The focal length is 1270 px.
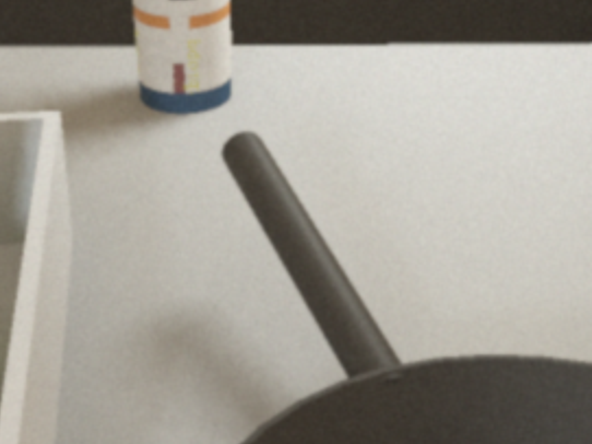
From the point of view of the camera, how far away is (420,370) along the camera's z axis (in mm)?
503

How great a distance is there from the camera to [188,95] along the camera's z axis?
0.810 metres

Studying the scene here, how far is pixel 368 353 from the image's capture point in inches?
20.02

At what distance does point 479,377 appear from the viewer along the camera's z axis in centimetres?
50.7

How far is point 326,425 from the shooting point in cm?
48.6

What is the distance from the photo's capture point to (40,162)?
591 mm
